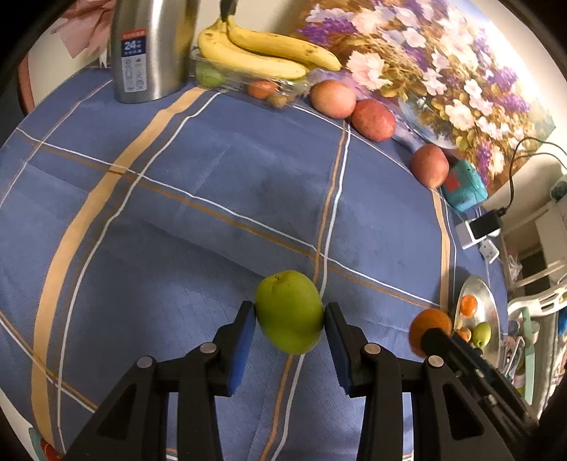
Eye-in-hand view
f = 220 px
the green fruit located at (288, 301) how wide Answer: 36 millimeters
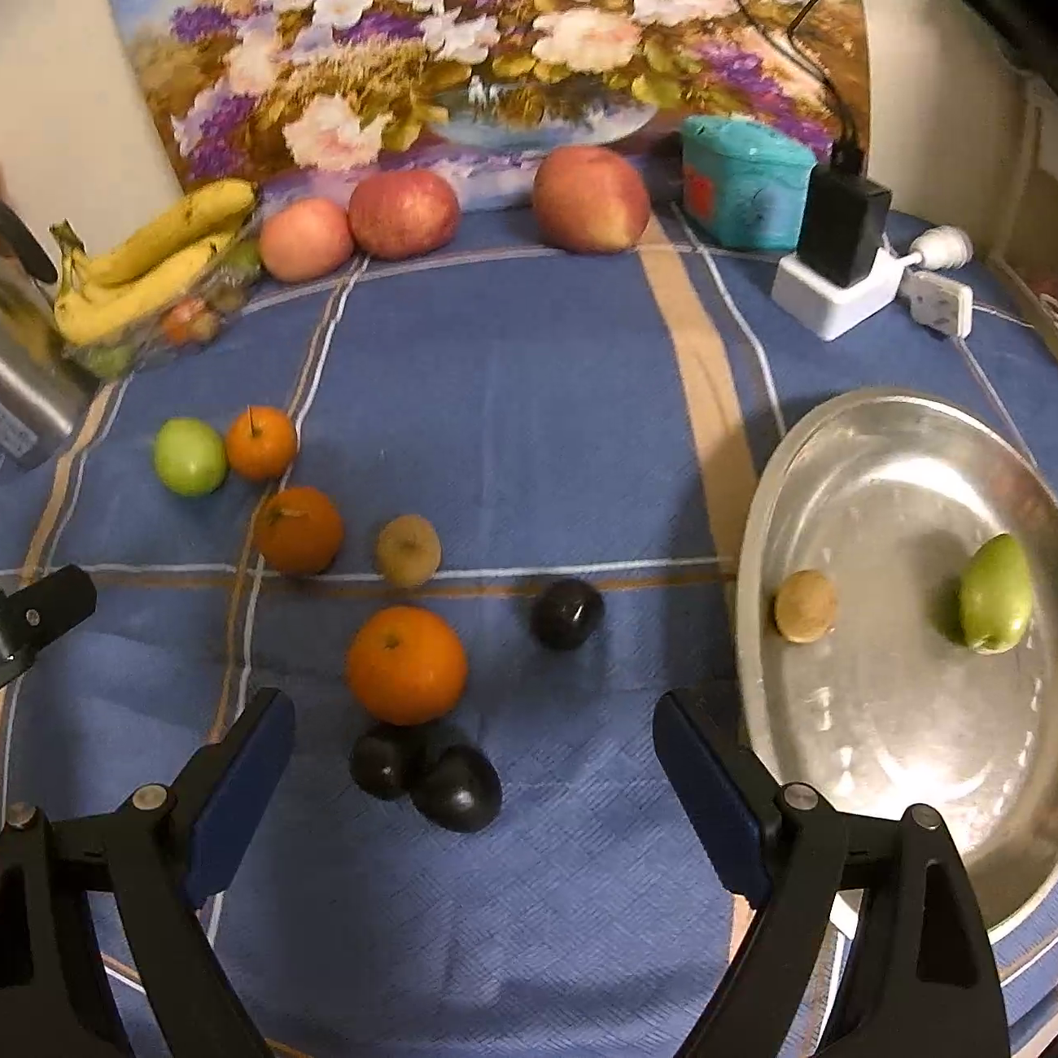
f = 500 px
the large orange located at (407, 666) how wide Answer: 38 millimeters
